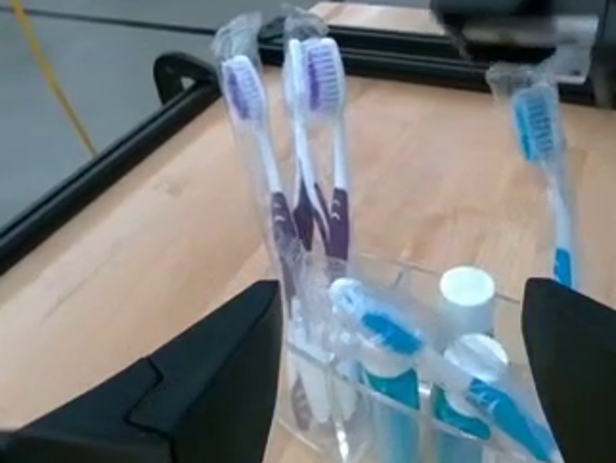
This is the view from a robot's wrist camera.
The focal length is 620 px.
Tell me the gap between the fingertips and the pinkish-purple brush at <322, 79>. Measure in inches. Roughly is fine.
6 inches

